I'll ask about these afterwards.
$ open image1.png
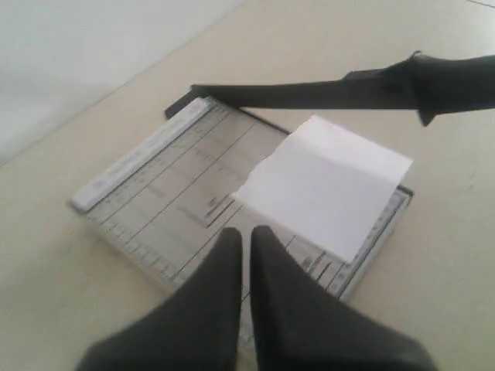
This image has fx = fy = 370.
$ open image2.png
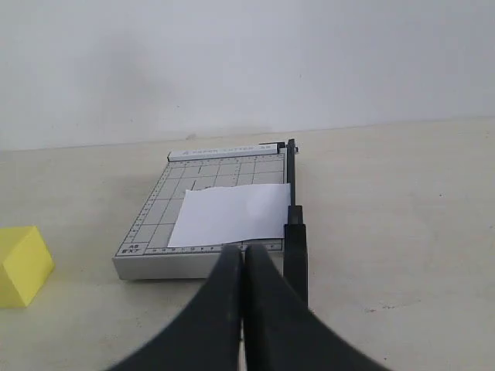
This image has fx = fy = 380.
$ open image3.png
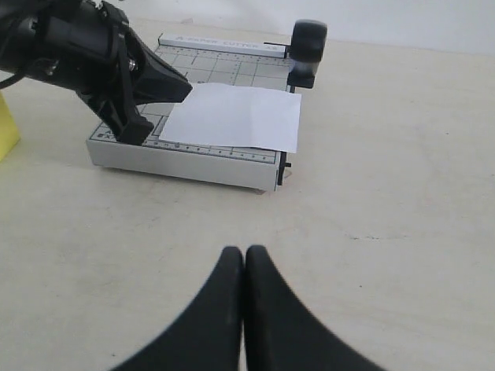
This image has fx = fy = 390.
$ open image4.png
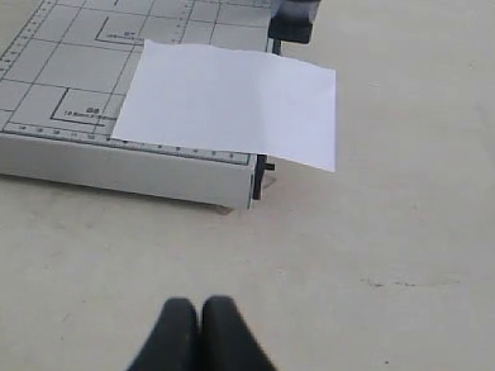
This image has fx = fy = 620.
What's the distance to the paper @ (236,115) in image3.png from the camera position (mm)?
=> 385 mm
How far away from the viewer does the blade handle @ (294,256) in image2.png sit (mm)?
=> 315 mm
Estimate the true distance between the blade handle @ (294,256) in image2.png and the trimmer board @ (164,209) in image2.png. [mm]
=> 198 mm
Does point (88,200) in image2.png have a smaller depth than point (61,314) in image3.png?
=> no
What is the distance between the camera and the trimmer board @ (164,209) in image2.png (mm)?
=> 456 mm
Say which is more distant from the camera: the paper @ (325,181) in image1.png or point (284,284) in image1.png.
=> the paper @ (325,181) in image1.png
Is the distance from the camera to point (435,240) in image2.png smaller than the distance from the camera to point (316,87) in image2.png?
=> yes
